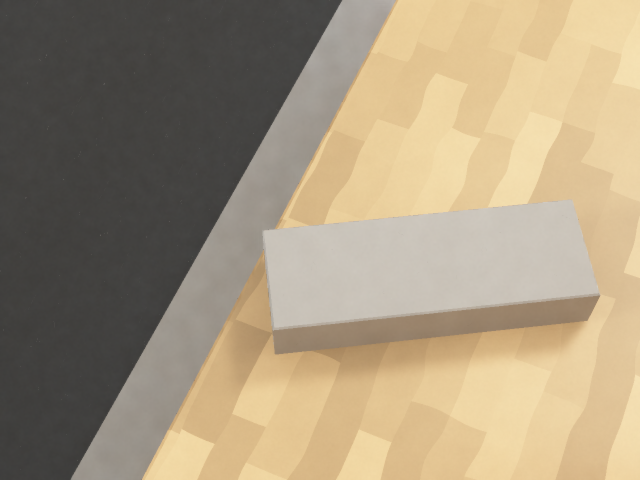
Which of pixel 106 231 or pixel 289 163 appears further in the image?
pixel 289 163

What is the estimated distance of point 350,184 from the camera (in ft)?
1.946

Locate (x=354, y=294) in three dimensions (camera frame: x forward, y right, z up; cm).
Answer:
(52.2, 1.7, -2.8)

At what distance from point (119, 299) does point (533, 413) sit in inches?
33.89

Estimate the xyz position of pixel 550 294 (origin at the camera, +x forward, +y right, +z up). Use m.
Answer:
(0.522, 0.117, -0.028)

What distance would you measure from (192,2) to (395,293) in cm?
76.0

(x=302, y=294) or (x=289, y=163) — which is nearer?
(x=302, y=294)

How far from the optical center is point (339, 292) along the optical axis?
20.56 inches

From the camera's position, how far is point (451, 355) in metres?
0.538

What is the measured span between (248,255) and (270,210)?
8.6cm

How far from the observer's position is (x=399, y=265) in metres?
0.530

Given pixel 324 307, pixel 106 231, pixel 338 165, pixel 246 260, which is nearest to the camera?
pixel 324 307

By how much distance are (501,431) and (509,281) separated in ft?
0.248

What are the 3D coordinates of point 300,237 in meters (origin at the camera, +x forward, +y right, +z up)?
(0.539, -0.010, 0.001)

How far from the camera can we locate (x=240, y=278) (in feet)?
4.982

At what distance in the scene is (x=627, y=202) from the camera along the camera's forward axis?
0.587 m

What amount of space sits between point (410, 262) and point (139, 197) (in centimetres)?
76.7

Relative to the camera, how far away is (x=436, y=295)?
521mm

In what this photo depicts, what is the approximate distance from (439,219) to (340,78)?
1198 mm

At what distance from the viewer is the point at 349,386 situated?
1.735 feet

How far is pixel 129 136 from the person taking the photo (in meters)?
1.158

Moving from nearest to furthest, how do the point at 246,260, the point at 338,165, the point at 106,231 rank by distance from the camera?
1. the point at 338,165
2. the point at 106,231
3. the point at 246,260

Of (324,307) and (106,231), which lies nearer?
(324,307)
